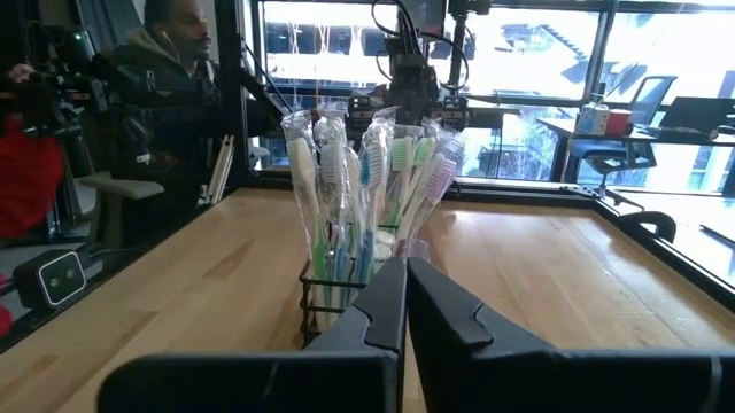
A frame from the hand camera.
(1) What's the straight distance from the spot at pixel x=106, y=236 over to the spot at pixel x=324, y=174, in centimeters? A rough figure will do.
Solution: 114 centimeters.
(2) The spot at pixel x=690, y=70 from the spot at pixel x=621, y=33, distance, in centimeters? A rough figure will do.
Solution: 64 centimeters.
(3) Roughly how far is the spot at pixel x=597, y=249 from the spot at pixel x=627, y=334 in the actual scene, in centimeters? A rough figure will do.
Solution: 20 centimeters.
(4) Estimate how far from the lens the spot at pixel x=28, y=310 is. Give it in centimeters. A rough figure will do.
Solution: 37 centimeters.
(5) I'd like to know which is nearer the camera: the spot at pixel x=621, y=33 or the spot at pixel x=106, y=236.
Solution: The spot at pixel x=106, y=236.
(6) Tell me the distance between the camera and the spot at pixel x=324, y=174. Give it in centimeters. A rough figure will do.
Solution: 27 centimeters.
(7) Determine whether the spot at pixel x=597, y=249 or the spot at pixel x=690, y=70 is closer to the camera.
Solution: The spot at pixel x=597, y=249.
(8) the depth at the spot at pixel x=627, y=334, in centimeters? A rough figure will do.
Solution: 37 centimeters.
